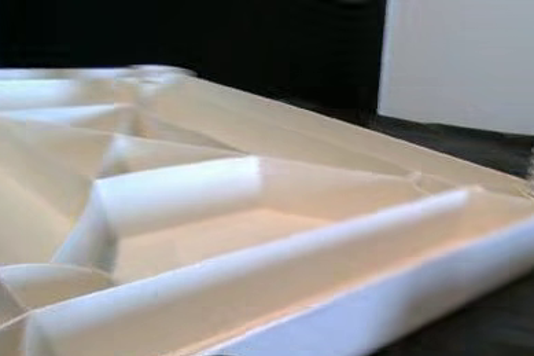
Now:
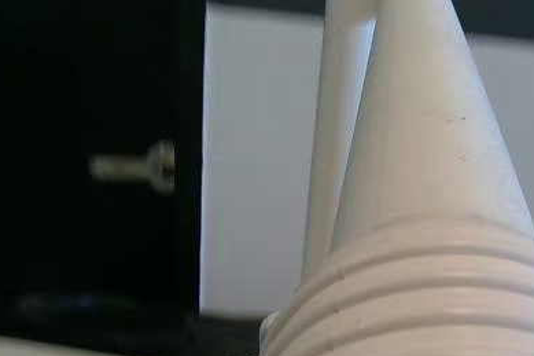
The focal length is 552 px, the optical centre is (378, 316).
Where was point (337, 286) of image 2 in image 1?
moved
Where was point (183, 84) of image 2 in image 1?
out of view
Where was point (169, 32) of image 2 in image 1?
out of view
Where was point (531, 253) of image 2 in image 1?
moved
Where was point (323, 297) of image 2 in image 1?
moved
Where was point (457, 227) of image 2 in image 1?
moved
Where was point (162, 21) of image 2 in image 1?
out of view
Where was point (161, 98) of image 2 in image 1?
out of view
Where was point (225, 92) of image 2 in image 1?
out of view
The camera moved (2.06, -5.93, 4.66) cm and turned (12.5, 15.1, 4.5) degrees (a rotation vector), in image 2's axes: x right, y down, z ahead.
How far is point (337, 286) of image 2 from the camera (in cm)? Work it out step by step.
Match in image 1: it moved, so can't triangulate
Depth ≈ 6.1 cm
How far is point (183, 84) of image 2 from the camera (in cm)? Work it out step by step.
Match in image 1: out of view, so can't triangulate
Depth ≈ 66.3 cm
